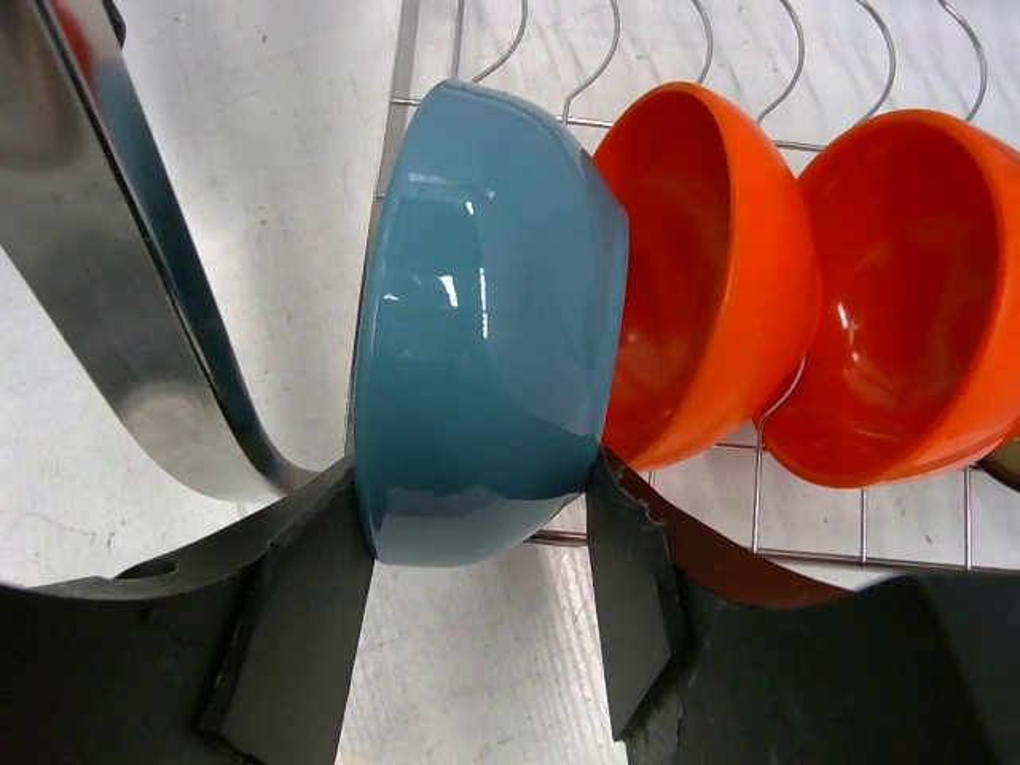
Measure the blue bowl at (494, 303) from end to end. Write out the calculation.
Physical size ≈ 9.4 cm
Edges: (452, 564), (524, 103)
Apparent size = √((524 - 452)² + (564 - 103)²) = 467 px
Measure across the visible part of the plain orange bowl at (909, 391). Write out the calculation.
Physical size ≈ 10.3 cm
Edges: (891, 113), (891, 480)
Apparent size = 480 - 113 = 367 px
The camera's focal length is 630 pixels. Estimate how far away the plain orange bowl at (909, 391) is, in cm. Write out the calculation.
Depth = focal length × physical size / apparent size = 630 × 10.3 / 367 = 17.7 cm
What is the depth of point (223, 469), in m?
0.12
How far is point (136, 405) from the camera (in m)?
0.10
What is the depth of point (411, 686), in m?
0.25
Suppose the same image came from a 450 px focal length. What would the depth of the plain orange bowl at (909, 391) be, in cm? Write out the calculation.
Depth = focal length × physical size / apparent size = 450 × 10.3 / 367 = 12.6 cm
